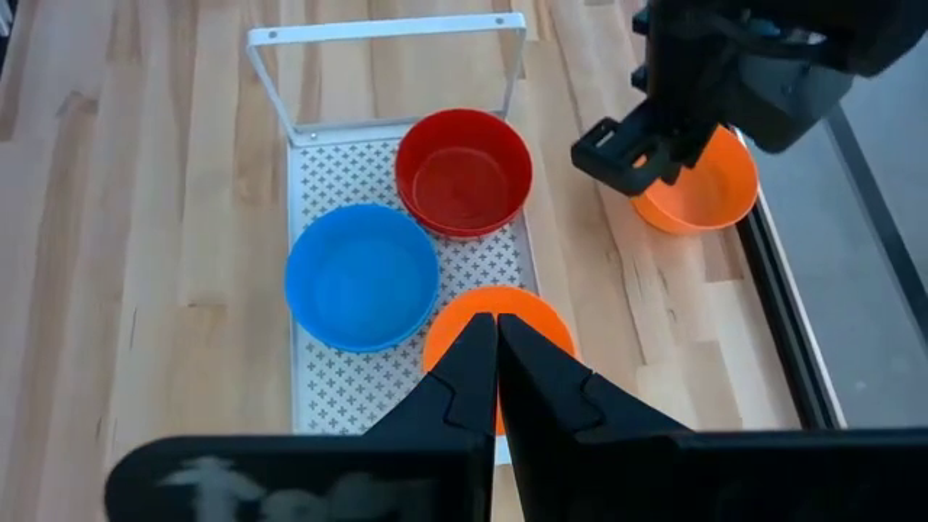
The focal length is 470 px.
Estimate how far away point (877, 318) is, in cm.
137.4
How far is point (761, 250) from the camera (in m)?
0.449
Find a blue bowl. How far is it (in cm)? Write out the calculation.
Pixel: (363, 261)
Opposite edges: (286, 278), (438, 278)
Apparent size = 438 - 286 = 152 px
Real size ≈ 12.2 cm
Depth = focal length × real size / apparent size = 470 × 12.2 / 152 = 37.7 cm
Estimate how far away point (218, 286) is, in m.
0.418
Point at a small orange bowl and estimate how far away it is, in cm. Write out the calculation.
Pixel: (703, 203)
Opposite edges: (662, 229), (750, 156)
Apparent size = √((750 - 662)² + (229 - 156)²) = 114 px
Real size ≈ 11.1 cm
Depth = focal length × real size / apparent size = 470 × 11.1 / 114 = 45.8 cm
